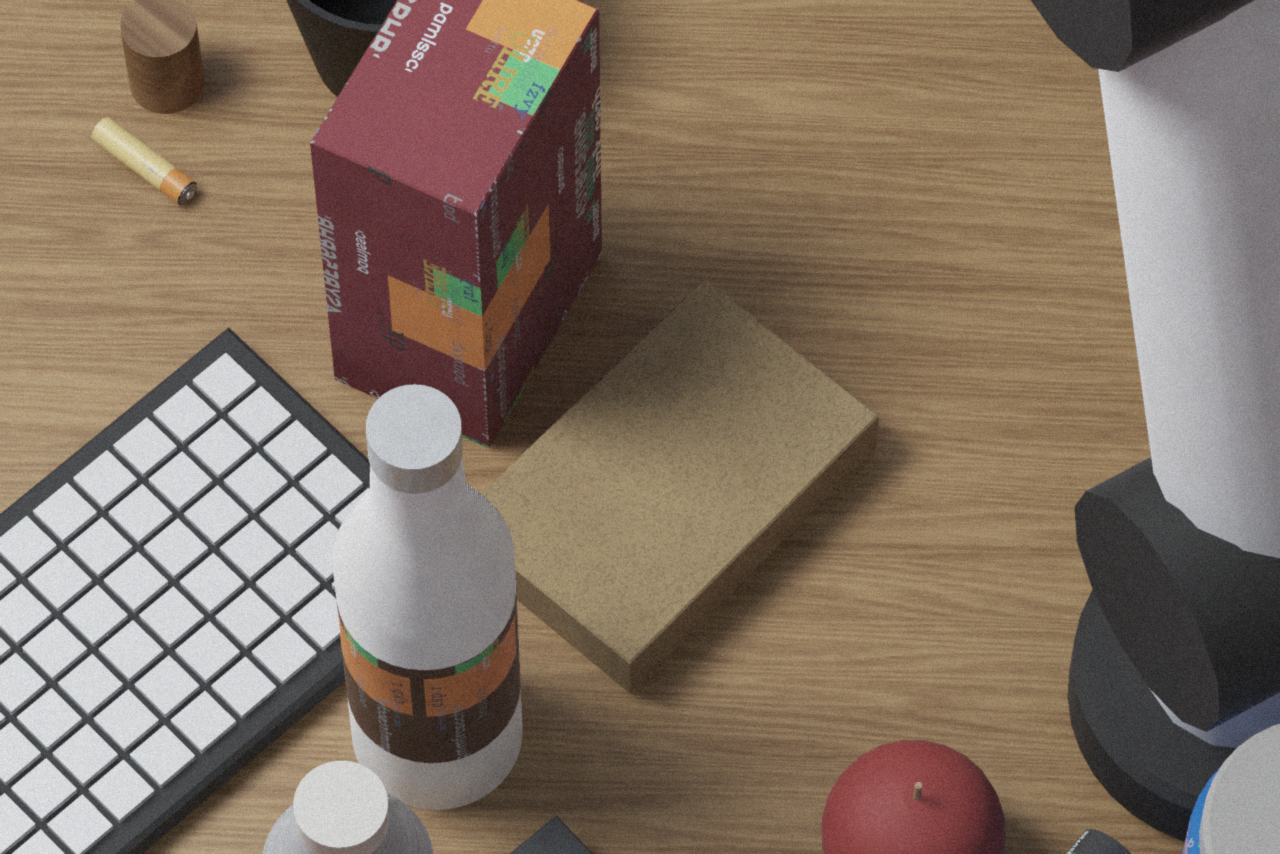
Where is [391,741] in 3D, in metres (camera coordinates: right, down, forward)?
(-0.085, 0.107, 1.863)

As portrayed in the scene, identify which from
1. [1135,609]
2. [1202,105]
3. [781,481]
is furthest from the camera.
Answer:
[781,481]

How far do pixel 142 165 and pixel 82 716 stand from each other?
0.741 ft

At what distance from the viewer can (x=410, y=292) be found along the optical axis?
1.895 m

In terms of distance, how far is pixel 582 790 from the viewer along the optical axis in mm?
1910

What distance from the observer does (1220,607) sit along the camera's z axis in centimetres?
176.5

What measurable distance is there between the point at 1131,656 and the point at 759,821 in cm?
15.2

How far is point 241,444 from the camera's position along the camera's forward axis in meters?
1.954

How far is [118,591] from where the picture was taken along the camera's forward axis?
1927 millimetres

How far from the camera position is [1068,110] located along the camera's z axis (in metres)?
2.039

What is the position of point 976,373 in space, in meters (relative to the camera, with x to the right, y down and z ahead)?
(0.122, -0.019, 1.987)

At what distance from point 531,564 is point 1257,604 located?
0.284 metres

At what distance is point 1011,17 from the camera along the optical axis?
205.7 cm

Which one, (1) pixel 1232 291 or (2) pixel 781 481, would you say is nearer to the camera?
(1) pixel 1232 291

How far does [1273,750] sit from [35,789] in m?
0.433

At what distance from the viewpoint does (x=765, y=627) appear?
193.9 cm

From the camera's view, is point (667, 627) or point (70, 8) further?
point (70, 8)
